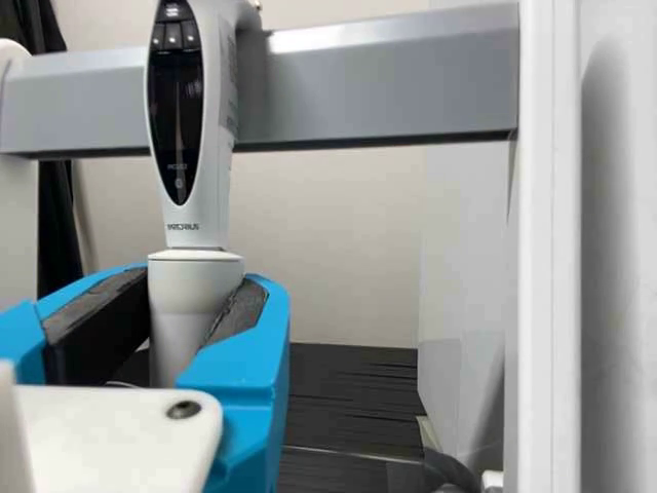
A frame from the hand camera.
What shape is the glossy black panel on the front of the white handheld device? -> A long, pointed oval
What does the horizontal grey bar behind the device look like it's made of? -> It looks like it's made of metal.
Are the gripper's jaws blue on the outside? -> Yes, bright blue
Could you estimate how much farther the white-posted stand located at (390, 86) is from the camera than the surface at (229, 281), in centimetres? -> 6 centimetres
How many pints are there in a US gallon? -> Eight pints
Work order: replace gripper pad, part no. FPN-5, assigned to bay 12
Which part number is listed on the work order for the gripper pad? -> FPN-5
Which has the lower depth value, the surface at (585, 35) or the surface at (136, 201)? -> the surface at (585, 35)
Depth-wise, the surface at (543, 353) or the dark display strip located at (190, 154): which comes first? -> the dark display strip located at (190, 154)
